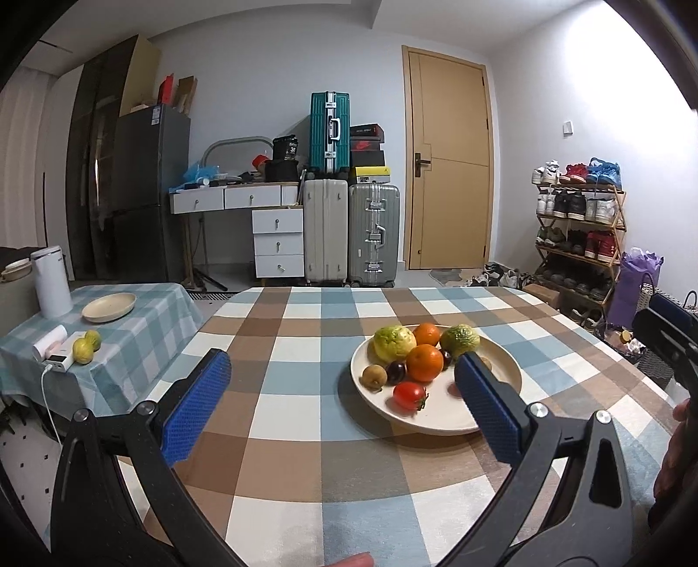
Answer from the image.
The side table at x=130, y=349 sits 0.480 m from the camera.
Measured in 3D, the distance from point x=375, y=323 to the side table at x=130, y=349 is 0.577 m.
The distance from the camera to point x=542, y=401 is 0.215 m.
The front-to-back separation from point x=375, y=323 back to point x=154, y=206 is 1.111 m.
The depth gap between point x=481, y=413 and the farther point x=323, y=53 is 1.720 m.
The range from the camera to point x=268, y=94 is 1.872 m.
